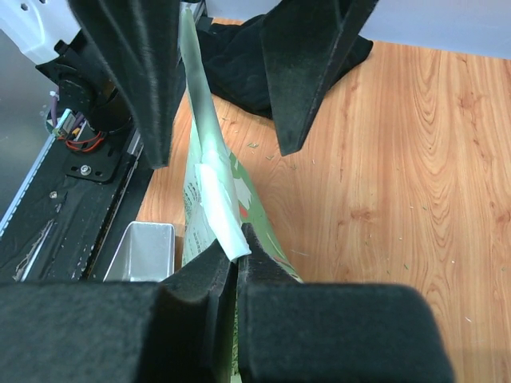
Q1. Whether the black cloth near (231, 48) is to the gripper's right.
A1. No.

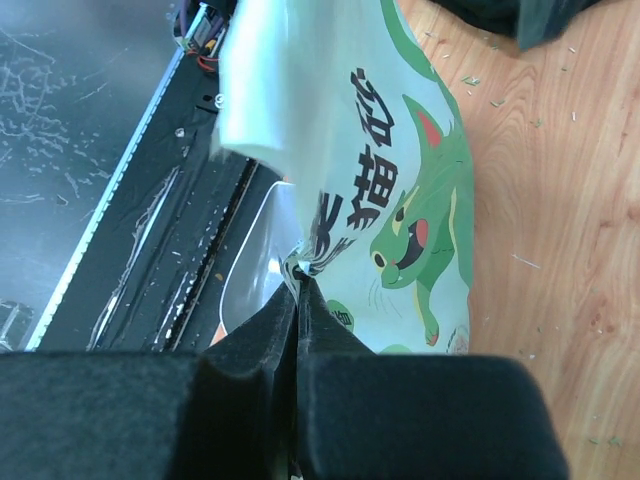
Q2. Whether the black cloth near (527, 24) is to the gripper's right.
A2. Yes.

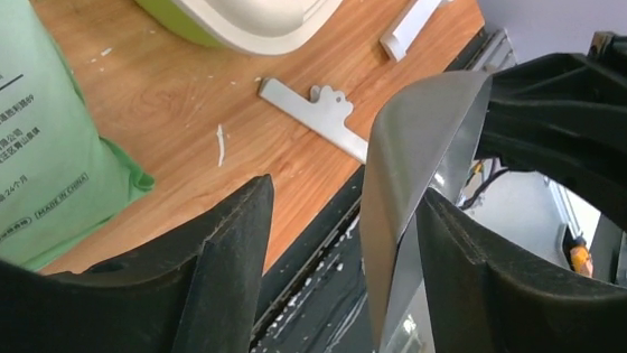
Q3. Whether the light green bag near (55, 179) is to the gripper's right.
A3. No.

